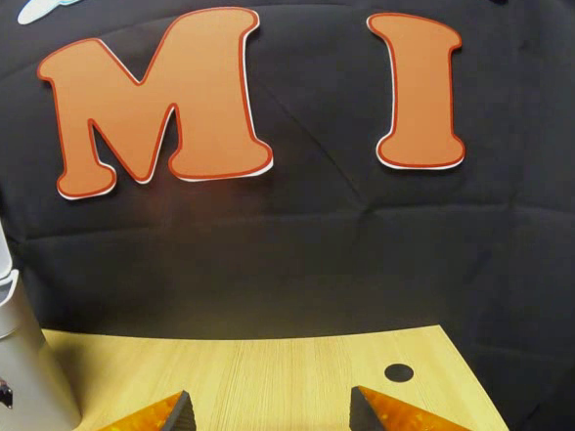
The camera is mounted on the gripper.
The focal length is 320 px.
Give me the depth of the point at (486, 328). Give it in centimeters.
69.9

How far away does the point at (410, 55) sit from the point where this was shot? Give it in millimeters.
476

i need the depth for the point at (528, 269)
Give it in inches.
25.2

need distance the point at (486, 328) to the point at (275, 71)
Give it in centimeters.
86.6

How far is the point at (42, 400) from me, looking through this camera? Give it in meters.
0.323

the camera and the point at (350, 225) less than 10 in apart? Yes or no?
no

